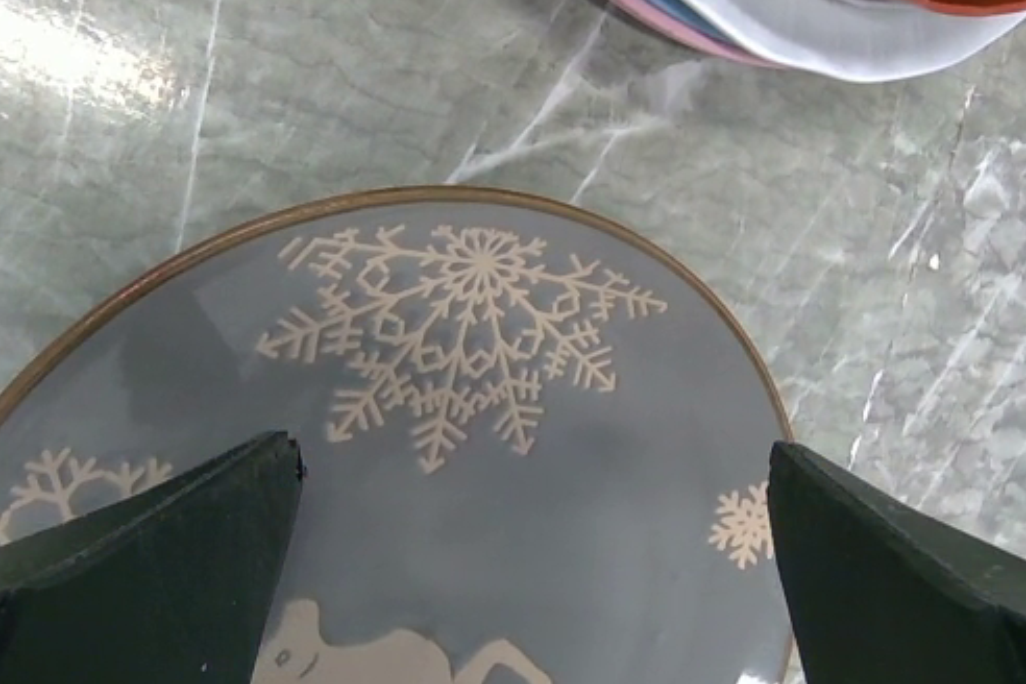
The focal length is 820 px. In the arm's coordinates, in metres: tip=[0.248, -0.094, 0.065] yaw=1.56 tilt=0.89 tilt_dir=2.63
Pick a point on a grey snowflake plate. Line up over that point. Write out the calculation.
Grey snowflake plate: pixel (528, 645)
Where the gripper would land: (439, 412)
Offset right in the image ≈ 0.026 m
Offset up in the image ≈ -0.066 m
Image right, in the arm's axes = (cos(yaw), sin(yaw)) = (cos(1.56), sin(1.56)) = (0.011, 1.000)
Image up, in the arm's axes = (-sin(yaw), cos(yaw)) = (-1.000, 0.011)
Move = offset right * image right + offset up * image up = 0.026 * (0.011, 1.000) + (-0.066) * (-1.000, 0.011) = (0.066, 0.025) m
Target = tip + move = (0.248, -0.094) + (0.066, 0.025) = (0.314, -0.069) m
Length of the move = sqrt(0.066^2 + 0.025^2) = 0.071 m
Lined up to begin with (within 0.02 m)? 0.071 >= 0.02, so no
